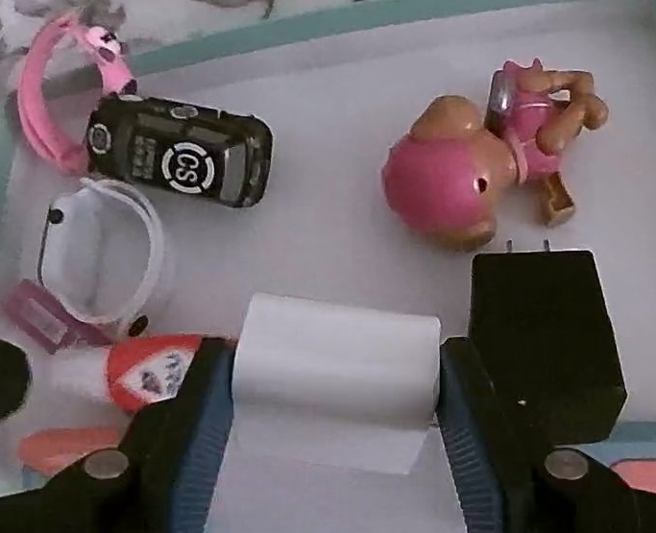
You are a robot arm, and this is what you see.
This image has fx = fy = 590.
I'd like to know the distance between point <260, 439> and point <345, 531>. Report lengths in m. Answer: 0.072 metres
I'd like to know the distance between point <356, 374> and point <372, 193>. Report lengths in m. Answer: 0.105 metres
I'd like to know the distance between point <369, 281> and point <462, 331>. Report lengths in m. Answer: 0.036 metres
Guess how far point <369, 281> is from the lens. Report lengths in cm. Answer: 20.1 centimetres
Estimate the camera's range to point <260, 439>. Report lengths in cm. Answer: 12.9 centimetres
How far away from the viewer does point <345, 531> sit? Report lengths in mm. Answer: 179 millimetres
